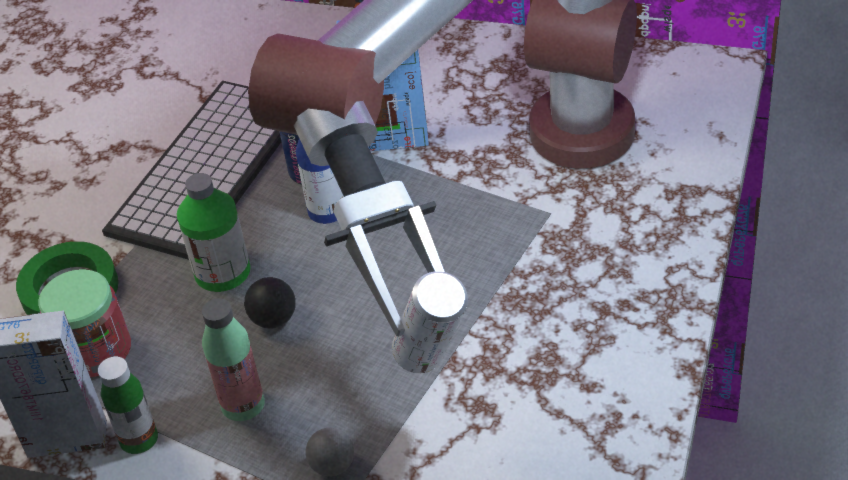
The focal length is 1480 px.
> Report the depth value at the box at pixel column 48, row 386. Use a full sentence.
In this image, the depth of the box at pixel column 48, row 386 is roughly 4.9 ft.
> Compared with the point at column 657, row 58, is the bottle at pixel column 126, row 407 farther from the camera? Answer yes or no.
no
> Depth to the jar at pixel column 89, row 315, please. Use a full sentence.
Looking through the camera, the jar at pixel column 89, row 315 is about 5.2 ft away.
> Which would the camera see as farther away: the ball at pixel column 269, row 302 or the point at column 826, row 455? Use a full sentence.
As for the ball at pixel column 269, row 302 and the point at column 826, row 455, the farther away is the point at column 826, row 455.
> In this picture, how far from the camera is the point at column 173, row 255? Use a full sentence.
The distance between the lens and the point at column 173, row 255 is 5.8 ft.
